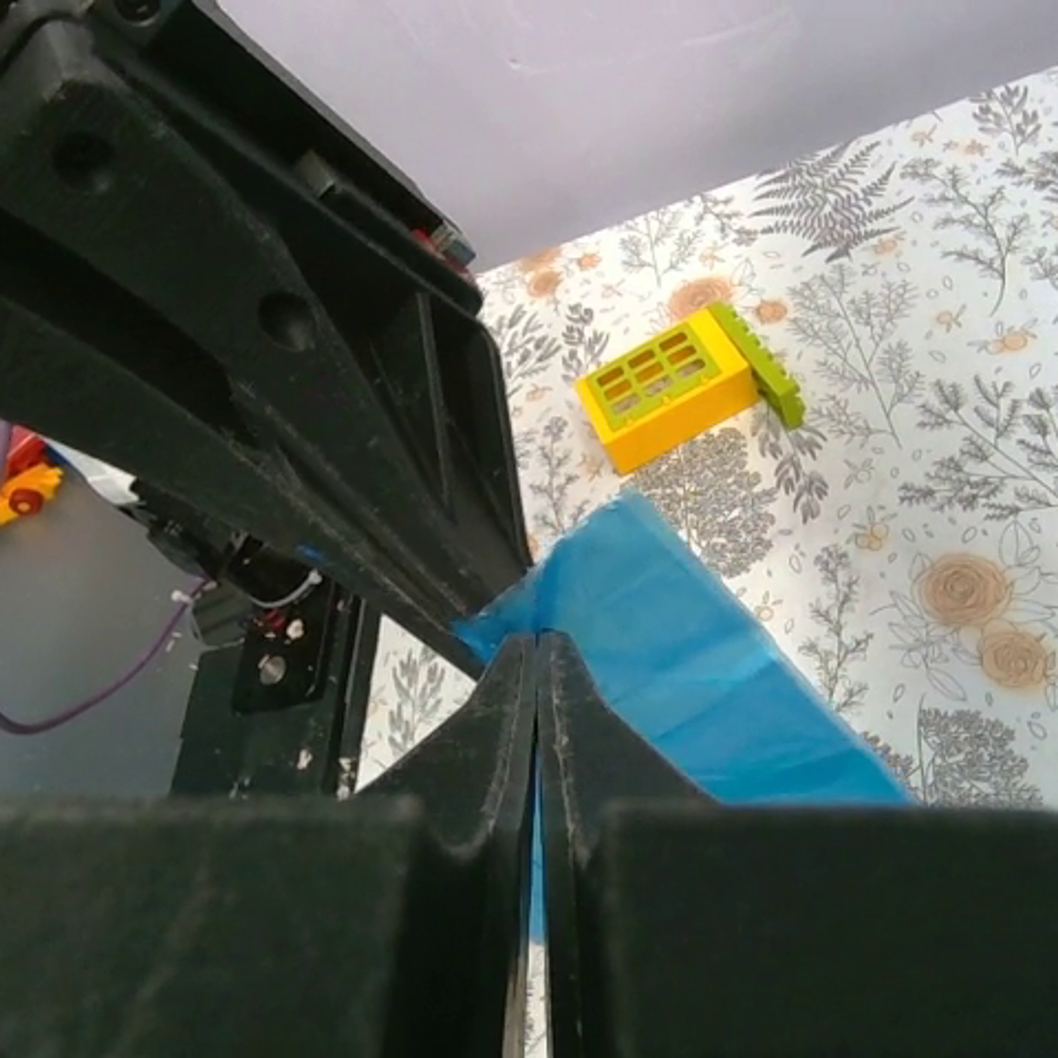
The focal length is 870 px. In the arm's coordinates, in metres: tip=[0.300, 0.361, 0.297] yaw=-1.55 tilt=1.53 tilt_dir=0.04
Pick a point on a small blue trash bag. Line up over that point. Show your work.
Small blue trash bag: at (675, 651)
Where the gripper would land: (808, 969)
Error right in the picture ≈ 0.019 m (measured parallel to the ground, though from here the point appears left of the landing spot)
Error up in the picture ≈ 0.005 m
Picture right, in the arm's axes = (cos(yaw), sin(yaw)) = (cos(-1.55), sin(-1.55)) = (0.021, -1.000)
Picture up, in the arm's axes = (-sin(yaw), cos(yaw)) = (1.000, 0.021)
Move = error right · picture right + error up · picture up = 0.019 · (0.021, -1.000) + 0.005 · (1.000, 0.021) = (0.005, -0.019) m
Target = tip + move = (0.300, 0.361) + (0.005, -0.019) = (0.305, 0.342) m
Distance to move = √(0.005² + (-0.019)²) = 0.01965 m
Lined up already (within 0.02 m)? 0.01965 < 0.02, so yes
